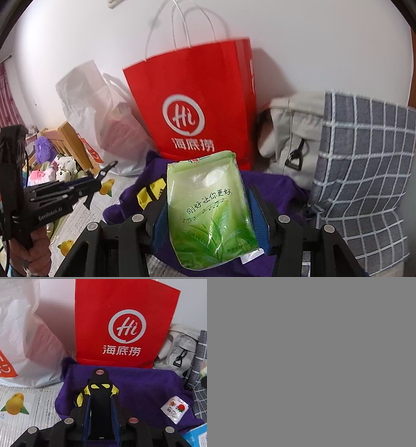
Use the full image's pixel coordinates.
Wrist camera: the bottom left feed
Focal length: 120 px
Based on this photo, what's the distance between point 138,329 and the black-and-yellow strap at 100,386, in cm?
18.2 cm

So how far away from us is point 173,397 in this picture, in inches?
11.1 in

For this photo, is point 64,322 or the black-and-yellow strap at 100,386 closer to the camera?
the black-and-yellow strap at 100,386

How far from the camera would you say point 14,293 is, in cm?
11.4 cm

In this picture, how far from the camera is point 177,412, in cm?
25.0 cm

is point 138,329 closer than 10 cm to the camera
no

